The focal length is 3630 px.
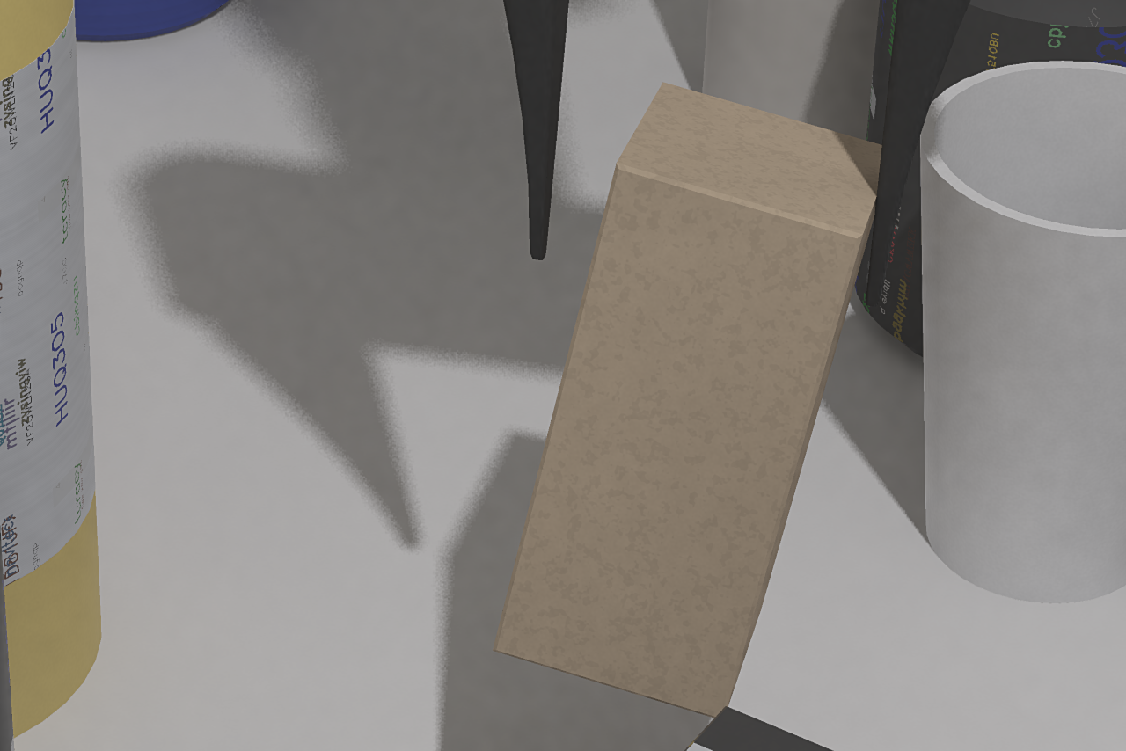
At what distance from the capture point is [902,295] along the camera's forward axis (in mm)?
875

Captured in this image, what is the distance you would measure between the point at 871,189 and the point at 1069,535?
144 mm

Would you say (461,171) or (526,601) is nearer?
(526,601)

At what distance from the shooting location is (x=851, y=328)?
0.90 metres

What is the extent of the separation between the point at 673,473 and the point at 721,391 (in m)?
0.02

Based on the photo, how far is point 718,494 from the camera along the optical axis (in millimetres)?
682

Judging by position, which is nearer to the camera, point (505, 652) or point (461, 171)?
point (505, 652)

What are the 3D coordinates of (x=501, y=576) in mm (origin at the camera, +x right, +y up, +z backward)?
(-14, -45, -808)

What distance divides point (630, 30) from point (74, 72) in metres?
0.34

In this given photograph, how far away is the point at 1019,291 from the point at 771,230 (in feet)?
0.36

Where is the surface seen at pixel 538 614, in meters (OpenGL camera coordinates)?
(-0.005, -0.046, -0.699)

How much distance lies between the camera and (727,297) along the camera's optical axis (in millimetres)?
667

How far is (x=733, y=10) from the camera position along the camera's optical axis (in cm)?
94.4

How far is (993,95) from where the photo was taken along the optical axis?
79.5cm

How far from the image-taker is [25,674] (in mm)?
751

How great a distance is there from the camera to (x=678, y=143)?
67.9cm

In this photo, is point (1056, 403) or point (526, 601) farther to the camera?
point (1056, 403)
